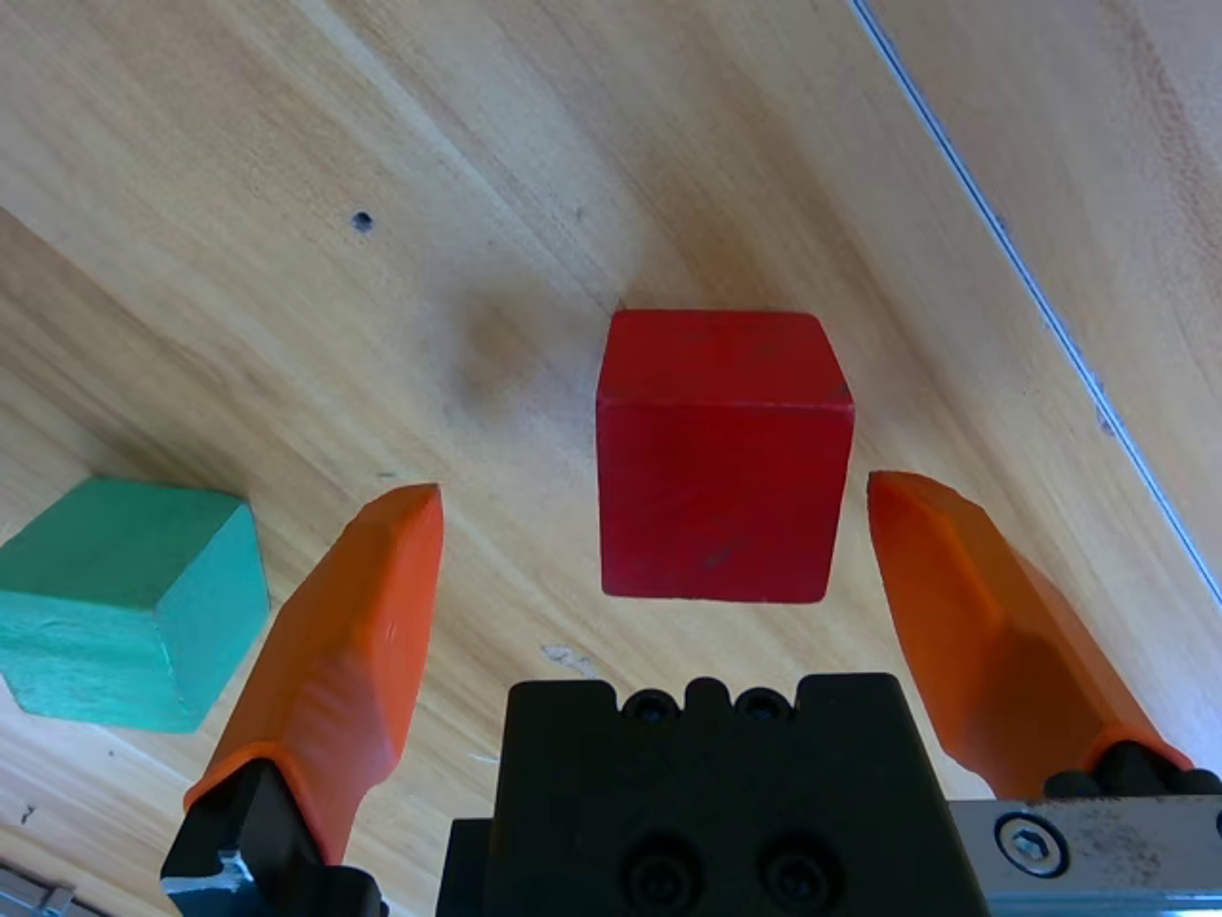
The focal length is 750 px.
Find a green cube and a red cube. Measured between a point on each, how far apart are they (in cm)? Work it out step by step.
Green cube: at (123, 604), depth ≈ 14.9 cm
Red cube: at (722, 455), depth ≈ 11.9 cm
Gap in the image plane ≈ 11.9 cm
Depth gap = 14.9 - 11.9 = 3.0 cm
Distance = sqrt(gap in the image plane^2 + depth gap^2) = sqrt(11.9^2 + 3.0^2) = 12.3 cm
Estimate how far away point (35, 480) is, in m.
0.19
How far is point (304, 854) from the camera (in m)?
0.09
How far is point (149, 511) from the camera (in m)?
0.17
